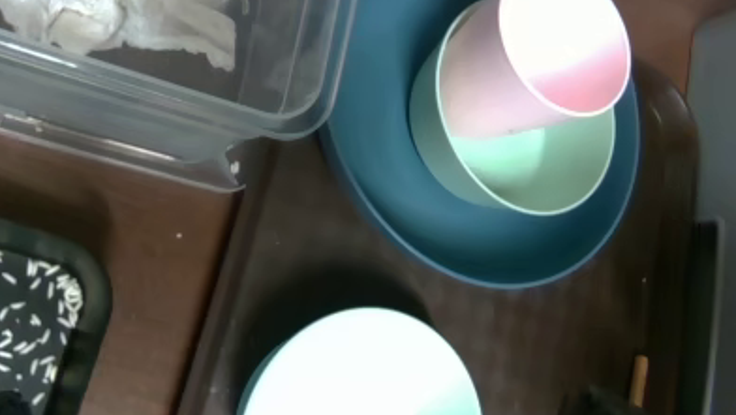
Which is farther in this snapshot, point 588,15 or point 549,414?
point 549,414

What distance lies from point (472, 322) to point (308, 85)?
0.631 ft

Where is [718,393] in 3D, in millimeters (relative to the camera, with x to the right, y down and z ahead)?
(208, 111, 391)

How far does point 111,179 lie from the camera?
10.82 inches

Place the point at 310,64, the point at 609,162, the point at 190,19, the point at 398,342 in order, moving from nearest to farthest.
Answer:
the point at 310,64, the point at 190,19, the point at 398,342, the point at 609,162

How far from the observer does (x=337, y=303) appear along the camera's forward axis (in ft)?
1.05

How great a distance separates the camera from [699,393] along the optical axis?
1.309 ft

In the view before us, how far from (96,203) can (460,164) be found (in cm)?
18.0

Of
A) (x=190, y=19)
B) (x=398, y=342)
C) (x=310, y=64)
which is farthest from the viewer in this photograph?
(x=398, y=342)

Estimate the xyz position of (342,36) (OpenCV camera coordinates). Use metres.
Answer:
(-0.010, -0.061, 0.219)

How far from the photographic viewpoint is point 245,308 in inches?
11.64

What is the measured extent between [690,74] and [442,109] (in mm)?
267

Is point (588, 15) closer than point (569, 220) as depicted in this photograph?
Yes

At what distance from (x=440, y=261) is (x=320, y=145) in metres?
0.09

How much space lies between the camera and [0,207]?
0.821 ft

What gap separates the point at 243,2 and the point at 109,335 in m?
0.17

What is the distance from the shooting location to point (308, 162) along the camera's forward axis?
0.32m

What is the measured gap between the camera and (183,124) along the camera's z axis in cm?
22.5

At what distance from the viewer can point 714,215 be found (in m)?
0.43

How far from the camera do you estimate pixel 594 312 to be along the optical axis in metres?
0.40

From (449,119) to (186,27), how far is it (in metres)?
0.14

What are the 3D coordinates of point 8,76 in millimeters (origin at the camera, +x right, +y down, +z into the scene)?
(-134, -49, 211)

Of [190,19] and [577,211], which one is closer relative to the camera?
[190,19]
